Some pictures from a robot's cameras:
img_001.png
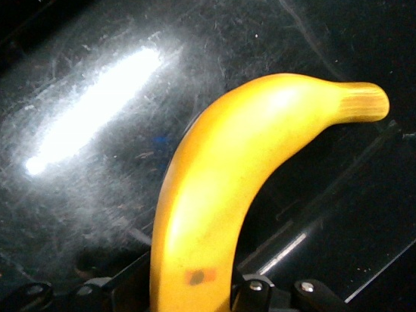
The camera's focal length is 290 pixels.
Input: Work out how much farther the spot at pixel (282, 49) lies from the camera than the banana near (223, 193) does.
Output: 4.7 cm
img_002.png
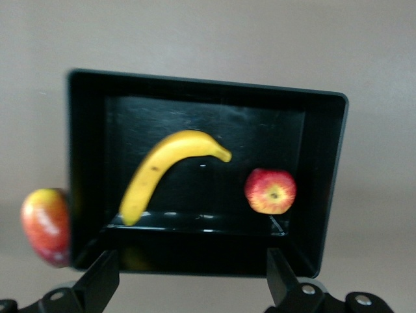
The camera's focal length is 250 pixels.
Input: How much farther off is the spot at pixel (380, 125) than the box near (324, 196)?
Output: 7.4 cm
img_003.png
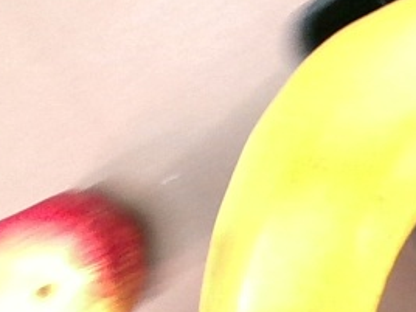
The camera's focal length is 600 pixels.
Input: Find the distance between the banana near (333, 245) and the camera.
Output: 10.1 cm
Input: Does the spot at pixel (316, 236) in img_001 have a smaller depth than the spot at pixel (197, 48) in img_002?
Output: Yes
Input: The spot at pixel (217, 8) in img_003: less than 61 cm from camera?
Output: Yes
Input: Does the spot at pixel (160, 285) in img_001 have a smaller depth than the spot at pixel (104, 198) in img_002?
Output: Yes
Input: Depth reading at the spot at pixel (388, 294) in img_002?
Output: 46.2 cm
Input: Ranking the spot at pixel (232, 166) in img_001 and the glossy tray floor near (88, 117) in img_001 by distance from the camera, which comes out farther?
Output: The glossy tray floor near (88, 117) in img_001
